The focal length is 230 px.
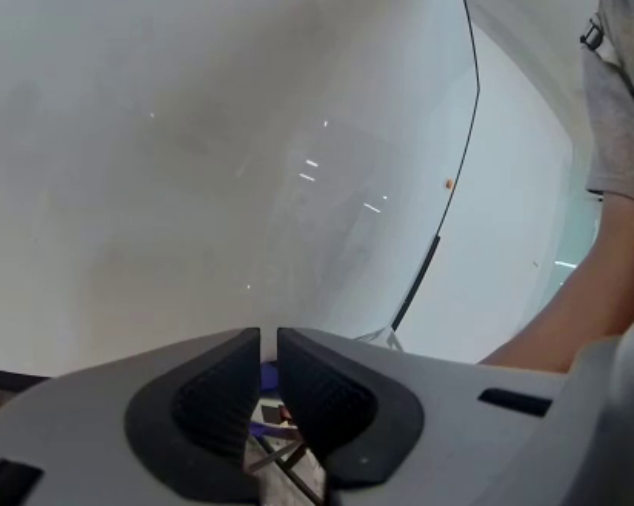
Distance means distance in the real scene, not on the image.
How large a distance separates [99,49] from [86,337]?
0.166m

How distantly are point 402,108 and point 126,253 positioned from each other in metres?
0.335

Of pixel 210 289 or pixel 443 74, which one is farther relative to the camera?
pixel 443 74

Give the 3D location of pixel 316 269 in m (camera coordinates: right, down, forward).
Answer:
(-0.001, 0.019, 0.267)

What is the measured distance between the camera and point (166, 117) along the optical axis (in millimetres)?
90

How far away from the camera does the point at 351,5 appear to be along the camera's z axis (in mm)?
136

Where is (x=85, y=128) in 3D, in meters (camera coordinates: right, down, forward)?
(-0.104, -0.054, 0.063)

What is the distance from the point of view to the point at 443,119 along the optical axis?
16.53 inches

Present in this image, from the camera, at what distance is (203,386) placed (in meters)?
0.068

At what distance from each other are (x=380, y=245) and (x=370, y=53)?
28.3 centimetres

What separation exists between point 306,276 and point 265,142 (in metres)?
0.154

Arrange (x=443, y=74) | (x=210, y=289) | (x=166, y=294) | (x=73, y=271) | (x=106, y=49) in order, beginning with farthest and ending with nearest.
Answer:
(x=443, y=74) → (x=210, y=289) → (x=166, y=294) → (x=73, y=271) → (x=106, y=49)

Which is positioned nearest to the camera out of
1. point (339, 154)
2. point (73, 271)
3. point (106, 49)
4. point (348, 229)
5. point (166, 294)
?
point (106, 49)

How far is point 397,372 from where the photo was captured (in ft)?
0.242

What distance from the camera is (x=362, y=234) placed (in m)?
0.319

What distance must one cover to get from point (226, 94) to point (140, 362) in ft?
0.458

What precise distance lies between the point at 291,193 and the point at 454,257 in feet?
3.278

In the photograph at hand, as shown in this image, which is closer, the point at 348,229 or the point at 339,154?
the point at 339,154

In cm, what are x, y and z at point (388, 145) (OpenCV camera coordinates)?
(9.5, -13.4, 27.4)

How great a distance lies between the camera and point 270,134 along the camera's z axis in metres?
0.143

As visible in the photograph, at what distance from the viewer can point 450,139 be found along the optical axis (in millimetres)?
505

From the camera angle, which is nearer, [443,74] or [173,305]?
[173,305]

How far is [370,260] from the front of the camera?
38.1 cm
